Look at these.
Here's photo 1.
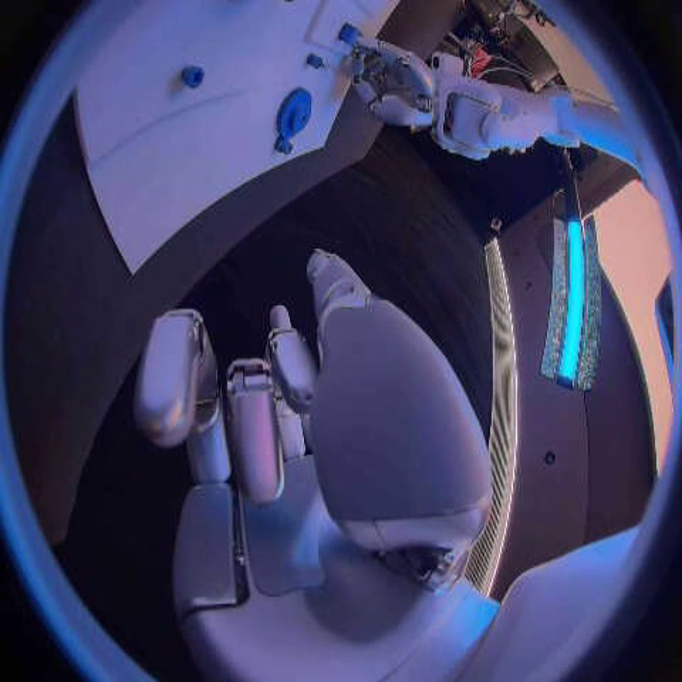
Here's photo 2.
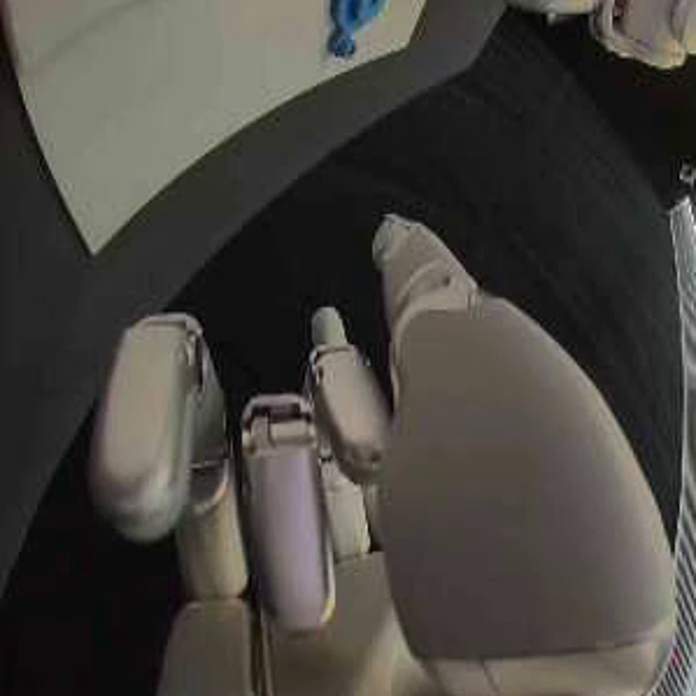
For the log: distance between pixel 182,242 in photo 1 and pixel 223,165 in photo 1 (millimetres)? Roughly 90mm.
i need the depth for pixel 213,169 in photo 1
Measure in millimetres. 155mm from the camera.
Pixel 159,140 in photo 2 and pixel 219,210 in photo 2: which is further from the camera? Pixel 219,210 in photo 2 is more distant.
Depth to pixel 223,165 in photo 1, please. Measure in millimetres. Pixel 223,165 in photo 1 sits about 164mm away.
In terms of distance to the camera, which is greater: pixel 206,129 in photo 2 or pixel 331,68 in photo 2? Pixel 331,68 in photo 2 sits farther back.
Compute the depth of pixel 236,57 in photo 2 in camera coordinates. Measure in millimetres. It's roughly 175mm from the lens.
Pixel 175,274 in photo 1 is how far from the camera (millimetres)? It's about 201mm away.
